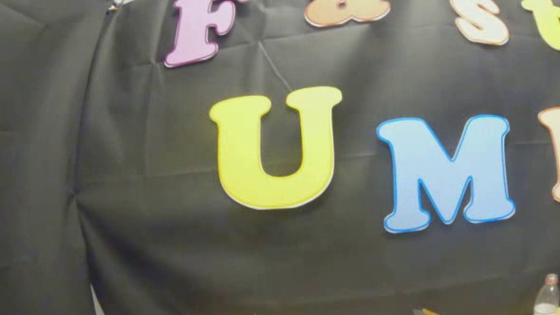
Distance of the point at (110, 88) relative to the point at (428, 253) in centimetres? Format: JSON Answer: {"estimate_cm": 121.0}
How far is the point at (140, 246) from me, looking through this camera in centimetres? Format: JSON Answer: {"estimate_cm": 85.8}
What depth does the camera see the point at (455, 241) at in centimetres? Format: JSON Answer: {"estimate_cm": 67.1}
the depth at the point at (513, 246) in centimetres? Format: JSON Answer: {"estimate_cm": 62.2}
Estimate the true distance between the point at (407, 164) and the point at (455, 241). [centimetres] Format: JSON Answer: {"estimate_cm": 27.1}
please estimate depth for the point at (510, 210)
[centimetres] Format: JSON Answer: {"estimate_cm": 64.6}
Depth to the point at (407, 164), please. [centimetres] Format: JSON Answer: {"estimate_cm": 73.5}
